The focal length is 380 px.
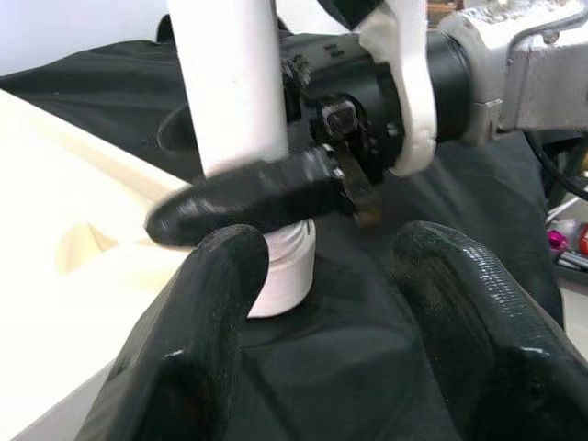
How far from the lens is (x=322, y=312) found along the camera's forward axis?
0.21 m

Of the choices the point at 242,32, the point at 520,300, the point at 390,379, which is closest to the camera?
the point at 520,300

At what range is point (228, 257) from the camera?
3.13 inches

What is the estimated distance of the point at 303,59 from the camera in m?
0.14

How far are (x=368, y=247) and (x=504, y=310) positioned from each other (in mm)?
186

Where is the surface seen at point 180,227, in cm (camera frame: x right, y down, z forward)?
(-3.8, 0.2, 12.5)

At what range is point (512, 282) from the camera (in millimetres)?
65

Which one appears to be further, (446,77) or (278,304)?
(278,304)

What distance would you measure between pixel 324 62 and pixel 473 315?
0.11m

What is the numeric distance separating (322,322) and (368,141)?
106 mm

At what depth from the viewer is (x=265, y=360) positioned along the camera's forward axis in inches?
7.31

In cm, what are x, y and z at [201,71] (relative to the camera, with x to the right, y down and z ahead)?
(-3.2, -5.1, 12.6)

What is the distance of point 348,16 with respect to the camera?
13.0 centimetres

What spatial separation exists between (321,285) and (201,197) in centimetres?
11.8

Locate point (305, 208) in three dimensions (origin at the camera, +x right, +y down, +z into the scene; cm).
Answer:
(0.4, -0.4, 13.0)

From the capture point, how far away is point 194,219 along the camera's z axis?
0.408ft

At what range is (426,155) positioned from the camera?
146 millimetres

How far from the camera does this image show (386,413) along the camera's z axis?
164mm

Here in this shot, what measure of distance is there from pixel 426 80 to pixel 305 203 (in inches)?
2.49

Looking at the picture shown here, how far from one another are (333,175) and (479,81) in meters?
0.07

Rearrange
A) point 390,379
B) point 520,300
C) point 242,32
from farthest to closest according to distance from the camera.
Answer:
point 390,379, point 242,32, point 520,300

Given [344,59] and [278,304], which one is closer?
[344,59]
